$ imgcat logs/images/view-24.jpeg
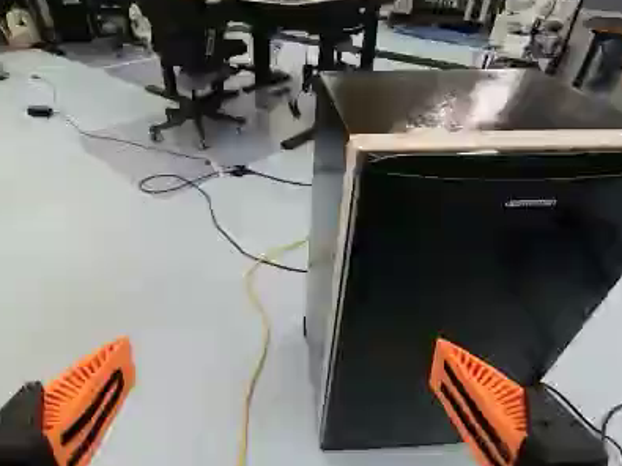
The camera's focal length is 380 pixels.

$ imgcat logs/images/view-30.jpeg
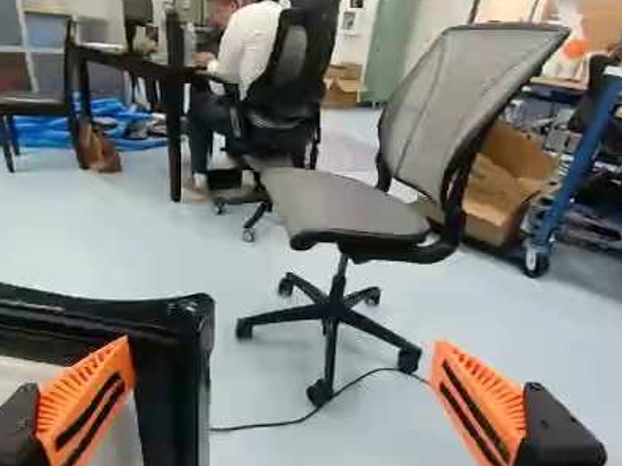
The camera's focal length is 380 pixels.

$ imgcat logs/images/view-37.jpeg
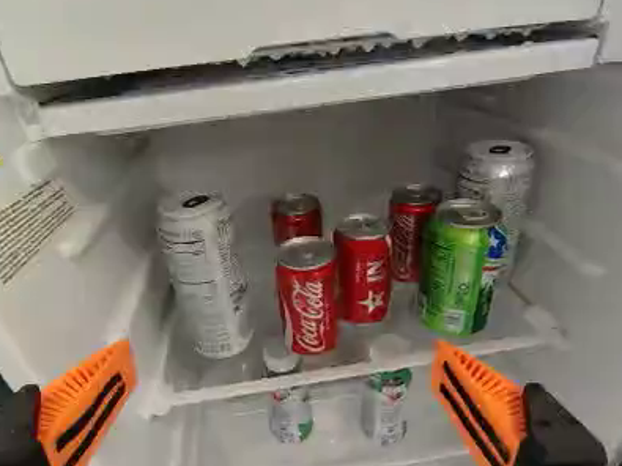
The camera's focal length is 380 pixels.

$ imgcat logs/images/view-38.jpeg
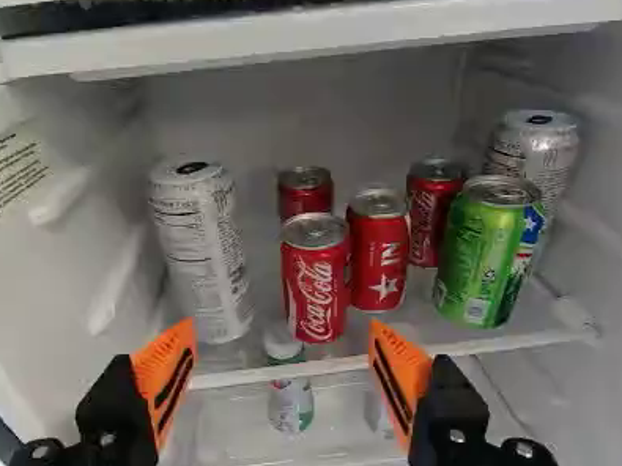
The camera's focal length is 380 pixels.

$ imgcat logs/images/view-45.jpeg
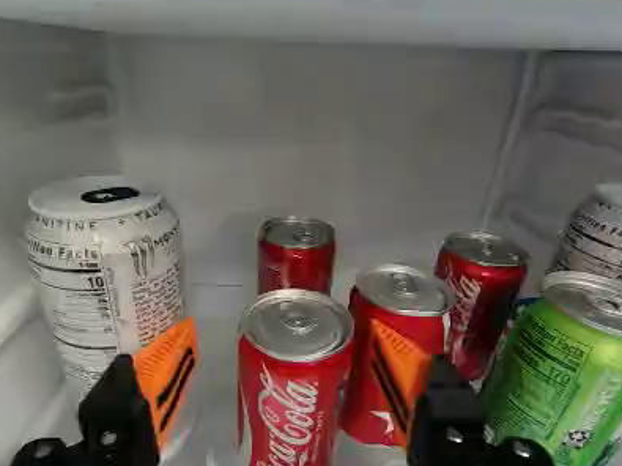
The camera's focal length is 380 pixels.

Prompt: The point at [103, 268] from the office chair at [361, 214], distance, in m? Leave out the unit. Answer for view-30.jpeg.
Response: 1.20

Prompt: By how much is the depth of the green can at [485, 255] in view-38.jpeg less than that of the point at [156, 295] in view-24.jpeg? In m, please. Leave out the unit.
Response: 1.06

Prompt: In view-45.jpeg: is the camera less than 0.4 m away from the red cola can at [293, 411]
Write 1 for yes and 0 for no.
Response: 1

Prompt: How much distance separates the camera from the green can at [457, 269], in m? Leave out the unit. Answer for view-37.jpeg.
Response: 0.33

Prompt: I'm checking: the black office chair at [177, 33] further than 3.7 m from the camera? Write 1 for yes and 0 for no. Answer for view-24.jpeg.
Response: 0

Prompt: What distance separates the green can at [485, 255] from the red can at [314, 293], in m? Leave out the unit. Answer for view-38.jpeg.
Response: 0.13

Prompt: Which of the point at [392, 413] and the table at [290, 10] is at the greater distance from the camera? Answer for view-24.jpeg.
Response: table at [290, 10]

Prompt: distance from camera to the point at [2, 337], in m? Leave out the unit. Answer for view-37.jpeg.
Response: 0.17

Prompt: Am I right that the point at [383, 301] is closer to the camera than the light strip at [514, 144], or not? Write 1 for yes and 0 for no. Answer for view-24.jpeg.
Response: 0

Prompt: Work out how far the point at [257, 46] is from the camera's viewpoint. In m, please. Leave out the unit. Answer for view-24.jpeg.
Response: 3.66

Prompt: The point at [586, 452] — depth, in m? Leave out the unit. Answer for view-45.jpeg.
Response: 0.18

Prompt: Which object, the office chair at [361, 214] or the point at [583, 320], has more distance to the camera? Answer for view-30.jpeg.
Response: point at [583, 320]

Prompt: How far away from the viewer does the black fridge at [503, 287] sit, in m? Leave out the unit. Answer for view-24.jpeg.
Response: 0.63

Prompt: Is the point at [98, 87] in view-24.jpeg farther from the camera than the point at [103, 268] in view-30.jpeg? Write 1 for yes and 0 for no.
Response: 1

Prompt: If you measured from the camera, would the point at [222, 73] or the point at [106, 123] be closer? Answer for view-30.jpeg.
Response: point at [222, 73]

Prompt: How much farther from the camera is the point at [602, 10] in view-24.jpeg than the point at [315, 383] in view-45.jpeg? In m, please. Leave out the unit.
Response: 2.81

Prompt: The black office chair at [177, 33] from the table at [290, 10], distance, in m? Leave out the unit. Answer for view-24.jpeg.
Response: 0.72

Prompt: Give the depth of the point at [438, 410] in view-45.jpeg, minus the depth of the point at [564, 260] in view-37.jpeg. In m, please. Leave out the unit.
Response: -0.23

